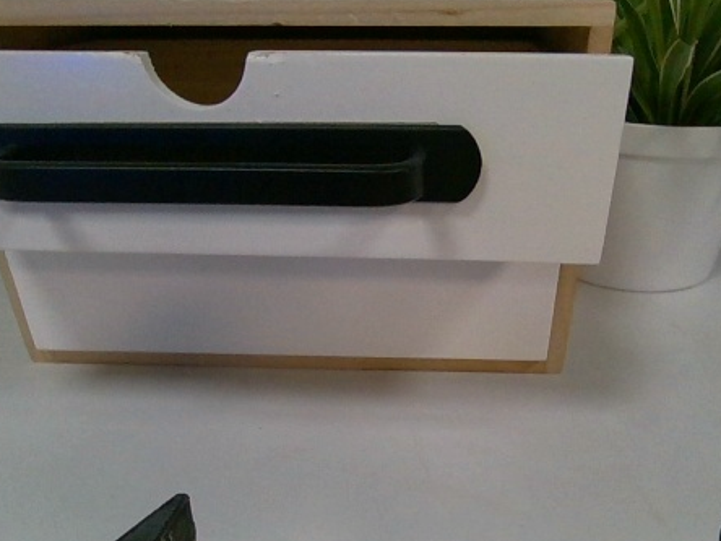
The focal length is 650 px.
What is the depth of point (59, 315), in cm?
40.3
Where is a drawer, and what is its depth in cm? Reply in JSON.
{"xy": [497, 73], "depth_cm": 23.4}
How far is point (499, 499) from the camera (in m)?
0.318
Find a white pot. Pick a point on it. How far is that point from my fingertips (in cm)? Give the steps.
Where the fingertips would meet: at (442, 510), depth ≈ 10.0 cm
White pot: at (681, 179), depth ≈ 46.1 cm
Ahead = object depth - fingertip depth = 46.1 - 10.0 = 36.1 cm
Right of the fingertips ≈ 20.0 cm
Down from the fingertips ≈ -15.6 cm
Distance = √(ahead² + right² + down²) = √(36.1² + 20.0² + (-15.6)²) = 44.1 cm
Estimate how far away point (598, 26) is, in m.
0.312
